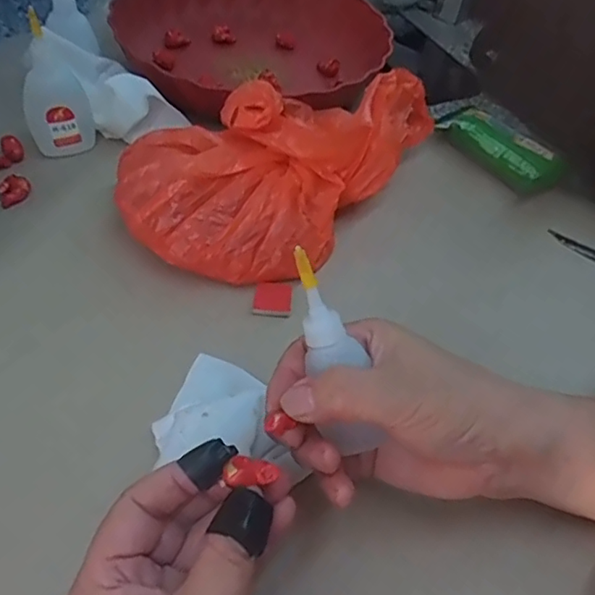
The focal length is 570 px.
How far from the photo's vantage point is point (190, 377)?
0.321m

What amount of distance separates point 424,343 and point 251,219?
150 mm

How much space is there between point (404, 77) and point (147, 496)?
0.331 m

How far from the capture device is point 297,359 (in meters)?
0.253

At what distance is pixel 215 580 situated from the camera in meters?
0.191

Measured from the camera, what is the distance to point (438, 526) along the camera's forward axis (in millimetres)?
280

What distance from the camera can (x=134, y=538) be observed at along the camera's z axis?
0.211 metres

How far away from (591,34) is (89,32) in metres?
0.425

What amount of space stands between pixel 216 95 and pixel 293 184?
0.407ft

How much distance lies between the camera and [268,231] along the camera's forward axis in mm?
362

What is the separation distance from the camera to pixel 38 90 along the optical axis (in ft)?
1.345

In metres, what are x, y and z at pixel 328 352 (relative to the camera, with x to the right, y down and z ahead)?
(0.013, 0.023, 0.243)

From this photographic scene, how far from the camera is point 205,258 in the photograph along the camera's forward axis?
350mm

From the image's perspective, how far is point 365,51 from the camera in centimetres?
53.7

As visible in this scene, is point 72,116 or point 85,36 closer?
point 72,116

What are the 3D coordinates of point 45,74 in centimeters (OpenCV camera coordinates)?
(-17.9, -15.8, 40.7)

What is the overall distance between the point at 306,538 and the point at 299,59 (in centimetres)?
46.8

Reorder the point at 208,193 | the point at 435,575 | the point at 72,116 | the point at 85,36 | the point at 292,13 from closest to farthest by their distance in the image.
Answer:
the point at 435,575, the point at 208,193, the point at 72,116, the point at 85,36, the point at 292,13

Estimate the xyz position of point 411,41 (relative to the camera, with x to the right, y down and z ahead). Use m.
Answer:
(0.146, -0.328, 0.736)

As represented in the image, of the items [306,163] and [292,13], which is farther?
[292,13]

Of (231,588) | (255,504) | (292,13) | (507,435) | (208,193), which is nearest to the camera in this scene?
(231,588)

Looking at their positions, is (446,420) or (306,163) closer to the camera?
(446,420)

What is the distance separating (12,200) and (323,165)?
214mm
